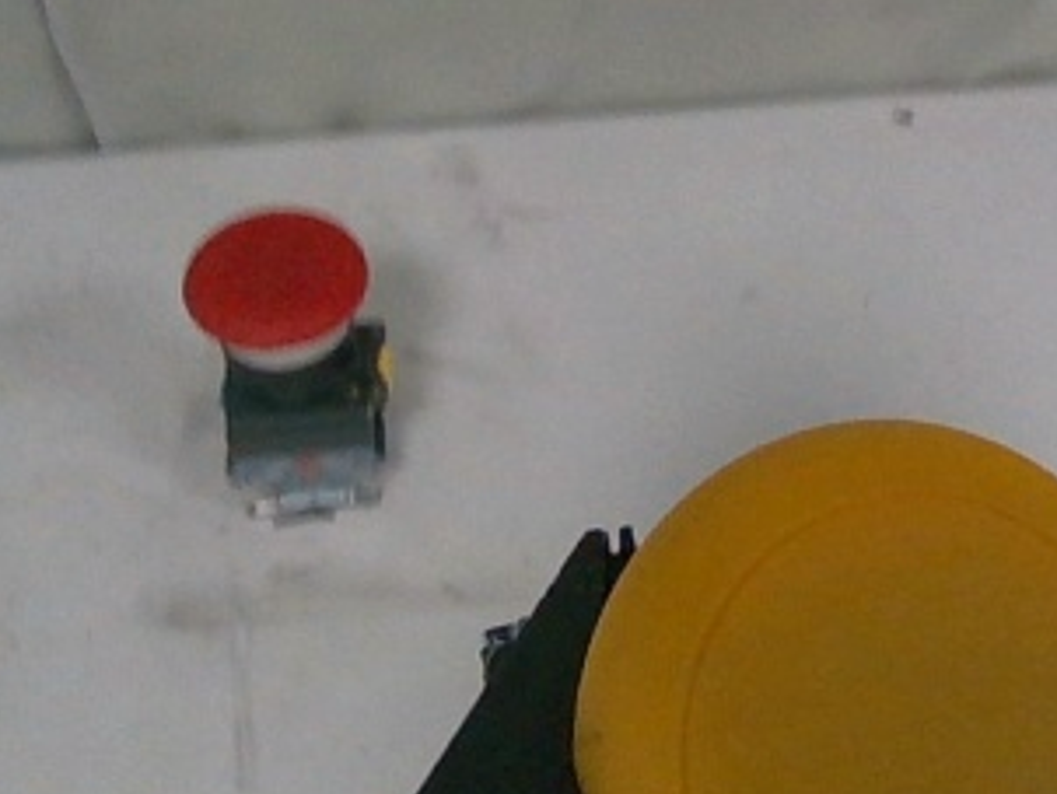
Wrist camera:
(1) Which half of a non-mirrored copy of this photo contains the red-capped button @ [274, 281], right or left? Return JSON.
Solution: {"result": "left"}
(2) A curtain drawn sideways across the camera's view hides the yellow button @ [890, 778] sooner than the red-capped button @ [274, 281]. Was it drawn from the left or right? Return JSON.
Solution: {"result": "right"}
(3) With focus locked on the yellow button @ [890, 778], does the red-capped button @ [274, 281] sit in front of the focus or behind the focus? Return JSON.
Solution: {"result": "behind the focus"}
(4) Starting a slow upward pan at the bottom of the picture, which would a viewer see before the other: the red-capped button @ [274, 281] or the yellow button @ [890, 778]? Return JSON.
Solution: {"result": "the yellow button"}
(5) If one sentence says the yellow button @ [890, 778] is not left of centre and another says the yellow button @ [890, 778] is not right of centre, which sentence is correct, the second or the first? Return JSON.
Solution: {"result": "the first"}
